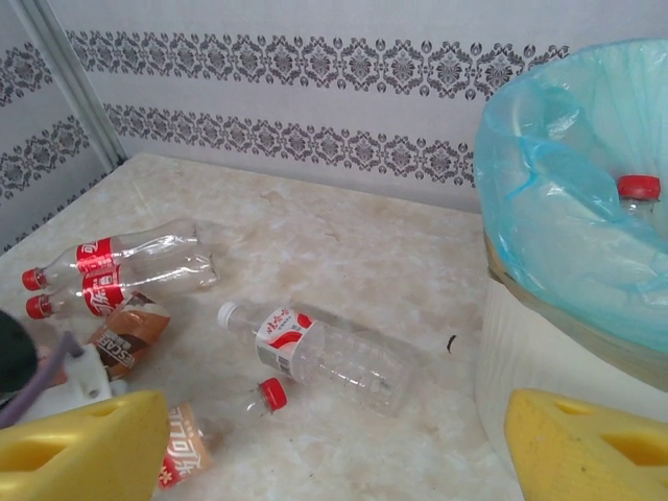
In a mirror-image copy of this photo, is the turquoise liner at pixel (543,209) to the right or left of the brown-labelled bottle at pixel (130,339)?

left

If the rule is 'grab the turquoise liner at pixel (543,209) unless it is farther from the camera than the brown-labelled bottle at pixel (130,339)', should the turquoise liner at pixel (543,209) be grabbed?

yes

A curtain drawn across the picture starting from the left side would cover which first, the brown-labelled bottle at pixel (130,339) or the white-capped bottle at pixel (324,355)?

the brown-labelled bottle

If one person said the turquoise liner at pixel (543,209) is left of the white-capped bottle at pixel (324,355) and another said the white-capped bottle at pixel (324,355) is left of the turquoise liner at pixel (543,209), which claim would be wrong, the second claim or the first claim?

the first claim

